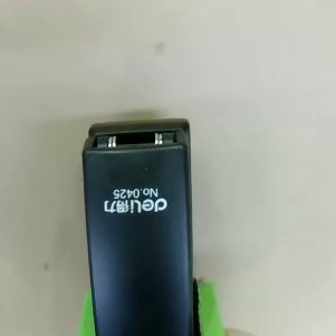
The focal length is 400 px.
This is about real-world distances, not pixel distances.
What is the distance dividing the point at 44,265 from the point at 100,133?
0.078 meters

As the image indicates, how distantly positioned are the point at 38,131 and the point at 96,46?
0.038 meters

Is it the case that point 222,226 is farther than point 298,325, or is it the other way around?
point 298,325

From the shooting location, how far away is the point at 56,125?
0.147 meters

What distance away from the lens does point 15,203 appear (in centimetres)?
15.2

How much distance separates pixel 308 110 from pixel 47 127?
0.104 m

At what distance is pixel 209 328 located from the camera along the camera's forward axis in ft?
0.367

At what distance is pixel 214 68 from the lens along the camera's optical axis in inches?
5.90

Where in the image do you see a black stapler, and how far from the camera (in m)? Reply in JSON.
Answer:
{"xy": [139, 255], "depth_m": 0.105}

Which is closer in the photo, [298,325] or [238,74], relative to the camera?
[238,74]

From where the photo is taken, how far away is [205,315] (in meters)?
0.119

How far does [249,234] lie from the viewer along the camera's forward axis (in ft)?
0.561

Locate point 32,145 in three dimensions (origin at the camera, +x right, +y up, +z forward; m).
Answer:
(-0.051, 0.009, 0.148)

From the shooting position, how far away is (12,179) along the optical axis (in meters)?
0.150

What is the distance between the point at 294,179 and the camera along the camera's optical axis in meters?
0.167

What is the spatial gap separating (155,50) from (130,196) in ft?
0.215

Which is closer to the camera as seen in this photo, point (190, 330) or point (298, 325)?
point (190, 330)

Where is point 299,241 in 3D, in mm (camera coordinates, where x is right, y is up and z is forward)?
(60, -32, 176)
